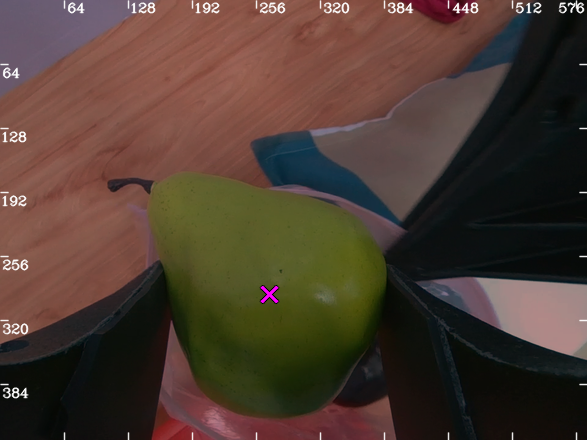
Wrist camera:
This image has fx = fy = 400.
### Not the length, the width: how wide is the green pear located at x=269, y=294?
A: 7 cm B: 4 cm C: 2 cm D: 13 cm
A

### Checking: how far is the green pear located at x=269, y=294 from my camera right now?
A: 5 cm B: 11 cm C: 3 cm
B

